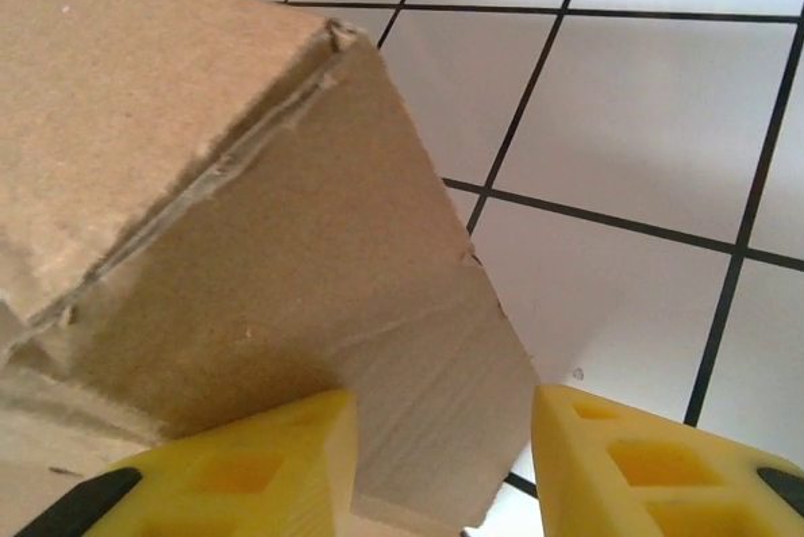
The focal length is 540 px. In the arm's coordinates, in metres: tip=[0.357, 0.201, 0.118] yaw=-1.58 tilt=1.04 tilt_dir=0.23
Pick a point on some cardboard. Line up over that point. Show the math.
Cardboard: pixel (233, 236)
Spot straight below the gripper: (564, 466)
Gap right in the picture: about -0.007 m
Gap up in the picture: about 0.013 m
Picture right, in the arm's axes = (cos(yaw), sin(yaw)) = (cos(-1.58), sin(-1.58)) = (-0.009, -1.000)
Picture up, in the arm's axes = (-sin(yaw), cos(yaw)) = (1.000, -0.009)
Move = gap right * picture right + gap up * picture up = -0.007 * (-0.009, -1.000) + 0.013 * (1.000, -0.009) = (0.013, 0.007) m
Target = tip + move = (0.357, 0.201) + (0.013, 0.007) = (0.370, 0.208) m
Length of the move = sqrt(0.013^2 + 0.007^2) = 0.015 m
Lined up to begin with (within 0.02 m)? 0.015 < 0.02, so yes
